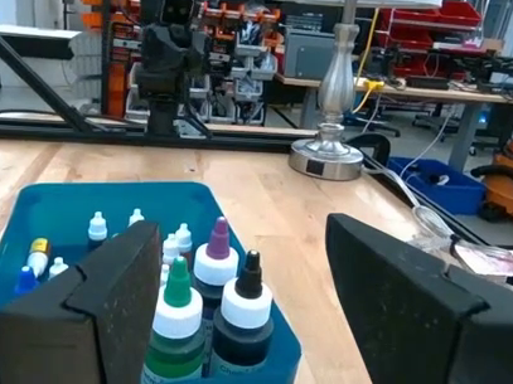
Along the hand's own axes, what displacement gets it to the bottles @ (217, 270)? 0.003 m to the left, 0.093 m down, 0.111 m forward
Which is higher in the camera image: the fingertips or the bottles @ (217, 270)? the fingertips
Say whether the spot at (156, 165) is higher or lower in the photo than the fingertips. higher
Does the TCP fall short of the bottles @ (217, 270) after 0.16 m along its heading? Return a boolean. false
